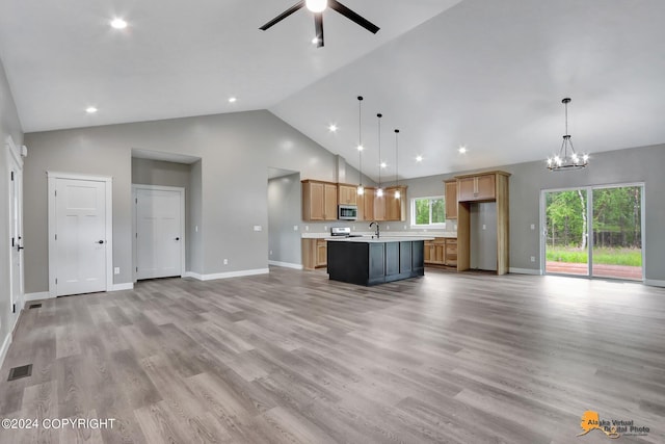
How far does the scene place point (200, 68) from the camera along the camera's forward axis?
428 cm

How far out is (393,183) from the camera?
1026 centimetres

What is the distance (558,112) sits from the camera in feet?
18.5

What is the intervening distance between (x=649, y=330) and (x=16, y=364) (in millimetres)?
6091

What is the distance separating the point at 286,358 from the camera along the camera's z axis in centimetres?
281

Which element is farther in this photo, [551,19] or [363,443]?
[551,19]

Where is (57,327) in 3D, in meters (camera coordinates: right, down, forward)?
(-3.17, 1.21, 3.75)

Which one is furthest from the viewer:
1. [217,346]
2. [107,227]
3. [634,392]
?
[107,227]

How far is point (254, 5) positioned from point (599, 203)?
24.2ft

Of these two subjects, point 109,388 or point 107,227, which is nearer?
point 109,388

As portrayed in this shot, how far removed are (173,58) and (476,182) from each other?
6.79 meters

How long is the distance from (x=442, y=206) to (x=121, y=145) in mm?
7779

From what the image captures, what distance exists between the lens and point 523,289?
572 centimetres

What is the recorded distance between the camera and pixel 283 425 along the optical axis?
73.3 inches

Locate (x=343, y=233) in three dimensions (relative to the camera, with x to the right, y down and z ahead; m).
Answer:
(0.31, 0.32, 9.15)

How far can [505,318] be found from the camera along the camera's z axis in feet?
13.0

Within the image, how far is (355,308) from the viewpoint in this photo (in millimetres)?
4473

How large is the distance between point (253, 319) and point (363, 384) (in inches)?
78.5

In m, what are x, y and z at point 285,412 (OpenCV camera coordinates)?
(-0.29, 1.17, 2.00)

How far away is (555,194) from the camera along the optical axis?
7.26m

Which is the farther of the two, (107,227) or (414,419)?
(107,227)

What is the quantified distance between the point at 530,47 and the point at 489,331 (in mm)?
3800

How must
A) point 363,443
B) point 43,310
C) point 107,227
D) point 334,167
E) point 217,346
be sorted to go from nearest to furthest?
point 363,443, point 217,346, point 43,310, point 107,227, point 334,167
